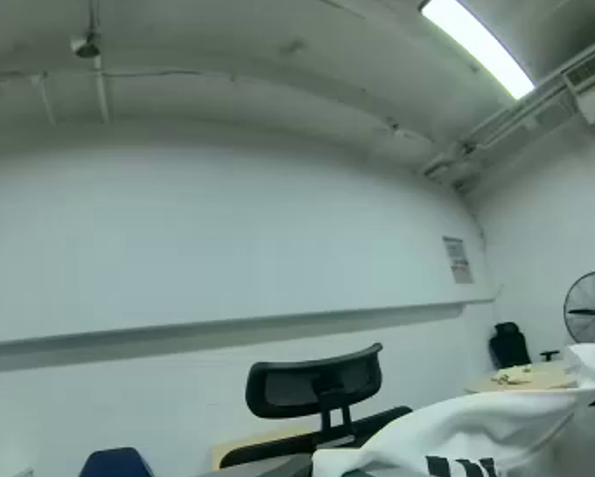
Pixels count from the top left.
Measured point to point, the point at (x=414, y=225) and the chair seen at (x=314, y=390) are 8.2 feet apart.
From the viewpoint of this photo, the chair seen at (x=314, y=390) is 1.7 feet away.
The point at (x=235, y=314) lies at roughly 5.2 feet from the camera.
Looking through the camera, the point at (x=150, y=232) is about 5.3 feet away.
The depth of the point at (x=414, y=225) is 8.7 feet.
The camera is separated from the point at (x=180, y=282) by 5.1 feet.
